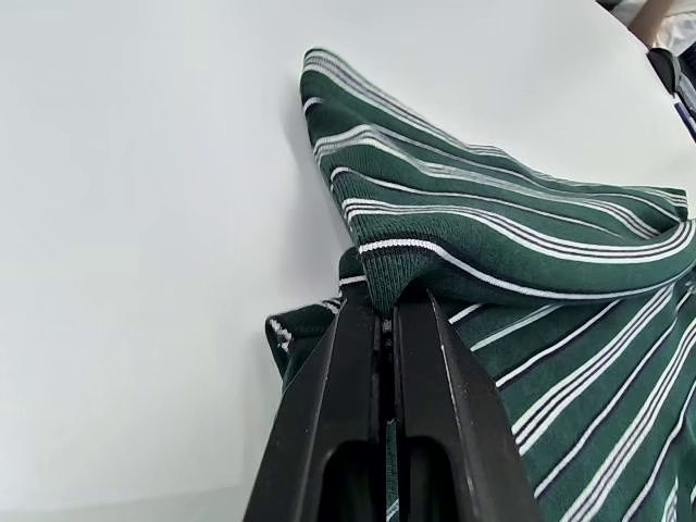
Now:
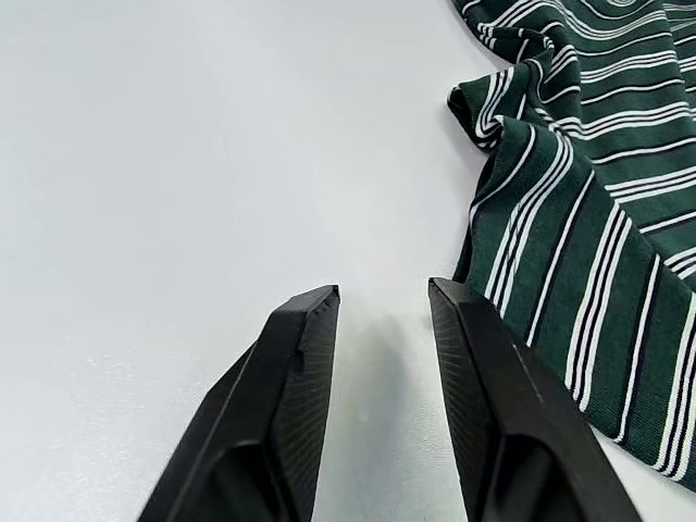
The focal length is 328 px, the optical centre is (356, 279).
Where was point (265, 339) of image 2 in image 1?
on the gripper
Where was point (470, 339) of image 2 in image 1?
on the gripper
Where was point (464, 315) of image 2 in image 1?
on the gripper
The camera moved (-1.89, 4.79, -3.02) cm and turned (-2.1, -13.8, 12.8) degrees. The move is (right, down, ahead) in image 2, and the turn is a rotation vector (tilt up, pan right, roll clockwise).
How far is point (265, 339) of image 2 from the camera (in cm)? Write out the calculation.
Same point in image 1: it moves with the camera, so can't triangulate
Estimated depth ≈ 6.6 cm
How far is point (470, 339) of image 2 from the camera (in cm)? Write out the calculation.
Same point in image 1: it moves with the camera, so can't triangulate
Estimated depth ≈ 6.4 cm
